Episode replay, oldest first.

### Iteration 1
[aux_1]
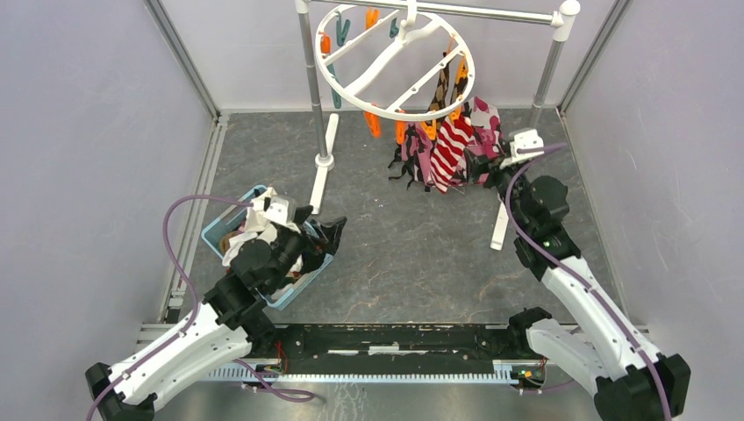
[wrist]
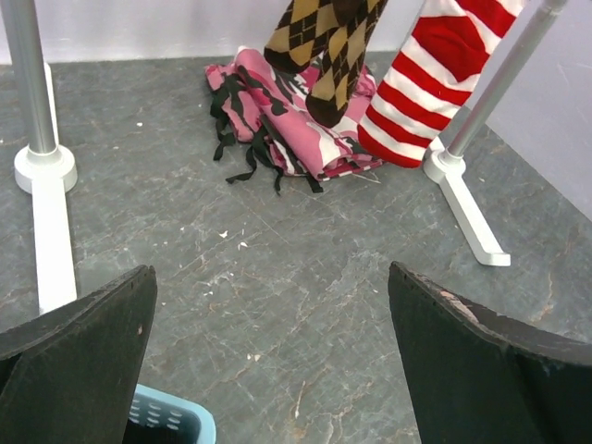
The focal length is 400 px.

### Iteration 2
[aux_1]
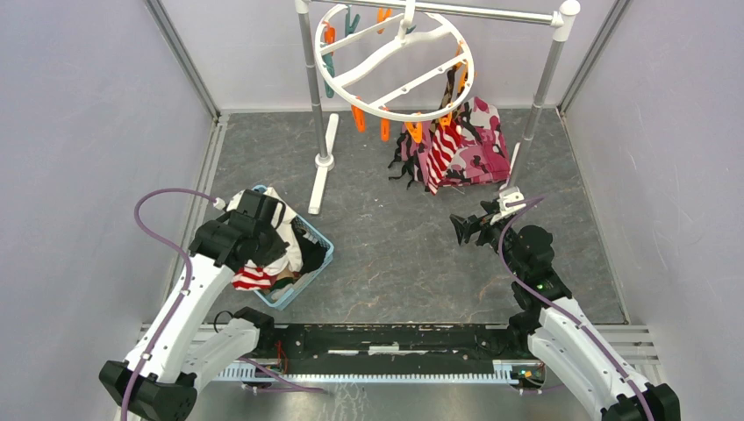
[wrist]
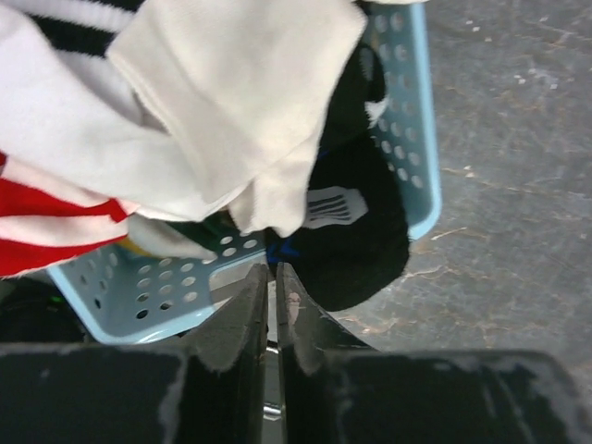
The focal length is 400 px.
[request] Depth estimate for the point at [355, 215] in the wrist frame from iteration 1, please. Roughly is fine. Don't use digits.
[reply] Fifty-three centimetres
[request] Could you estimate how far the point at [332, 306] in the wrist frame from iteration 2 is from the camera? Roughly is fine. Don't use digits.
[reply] Twenty-two centimetres

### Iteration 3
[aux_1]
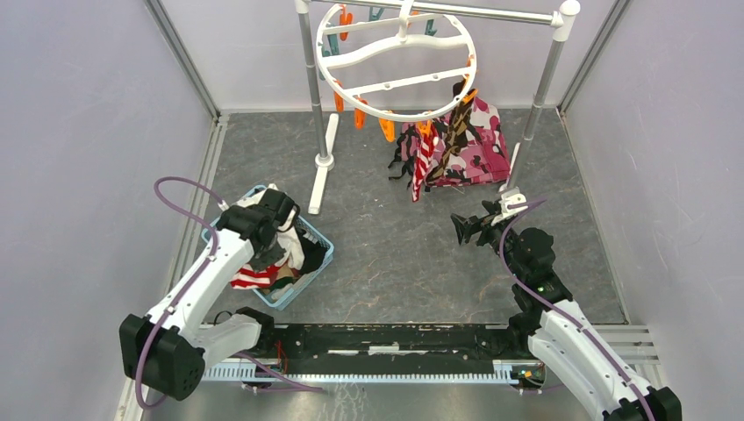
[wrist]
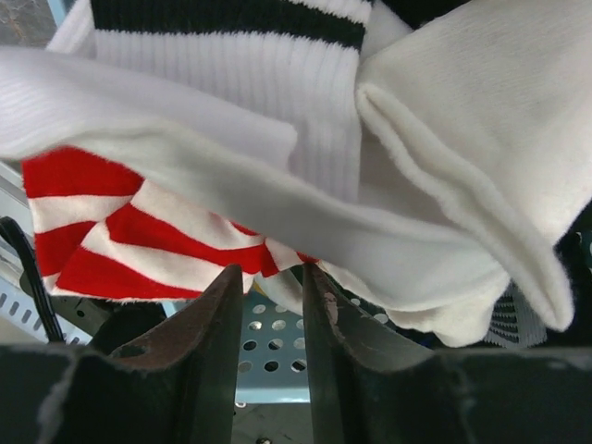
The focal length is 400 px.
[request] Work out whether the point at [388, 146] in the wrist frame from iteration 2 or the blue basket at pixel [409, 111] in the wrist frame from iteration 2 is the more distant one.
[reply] The point at [388, 146] in the wrist frame from iteration 2
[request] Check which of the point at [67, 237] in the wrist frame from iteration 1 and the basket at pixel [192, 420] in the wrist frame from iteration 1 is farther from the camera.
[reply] The point at [67, 237] in the wrist frame from iteration 1
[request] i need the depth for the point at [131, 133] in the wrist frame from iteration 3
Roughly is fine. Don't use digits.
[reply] Nine centimetres
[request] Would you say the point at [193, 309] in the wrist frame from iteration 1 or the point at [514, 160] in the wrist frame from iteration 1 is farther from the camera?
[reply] The point at [514, 160] in the wrist frame from iteration 1
